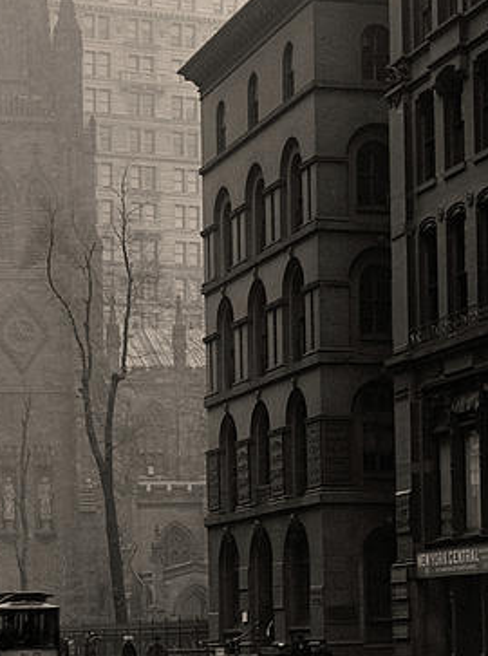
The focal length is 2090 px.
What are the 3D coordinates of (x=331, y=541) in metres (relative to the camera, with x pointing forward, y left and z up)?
(56.46, -2.35, -5.73)

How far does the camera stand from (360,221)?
57647mm

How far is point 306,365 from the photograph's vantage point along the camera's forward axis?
190ft

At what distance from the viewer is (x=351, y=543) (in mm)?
56650

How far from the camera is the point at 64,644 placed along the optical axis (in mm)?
70134

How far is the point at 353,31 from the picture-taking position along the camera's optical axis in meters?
58.0

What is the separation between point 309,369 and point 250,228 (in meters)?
7.44

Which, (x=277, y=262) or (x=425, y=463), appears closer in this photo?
(x=425, y=463)

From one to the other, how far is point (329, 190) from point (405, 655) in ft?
43.6

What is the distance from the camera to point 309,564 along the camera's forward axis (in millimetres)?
58336

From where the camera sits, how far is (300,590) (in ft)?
197

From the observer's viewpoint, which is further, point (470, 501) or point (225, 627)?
point (225, 627)

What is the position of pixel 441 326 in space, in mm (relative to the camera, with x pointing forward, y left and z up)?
(49969, -4682, 44)

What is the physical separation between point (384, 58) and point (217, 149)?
10.4m

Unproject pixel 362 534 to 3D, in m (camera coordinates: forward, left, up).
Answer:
(56.79, -3.19, -5.57)

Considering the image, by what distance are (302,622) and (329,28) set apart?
16643 millimetres

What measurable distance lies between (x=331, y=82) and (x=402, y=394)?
9798 mm

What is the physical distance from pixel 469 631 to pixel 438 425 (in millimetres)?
5010

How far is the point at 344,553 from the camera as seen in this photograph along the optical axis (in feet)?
186

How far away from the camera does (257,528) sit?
205ft
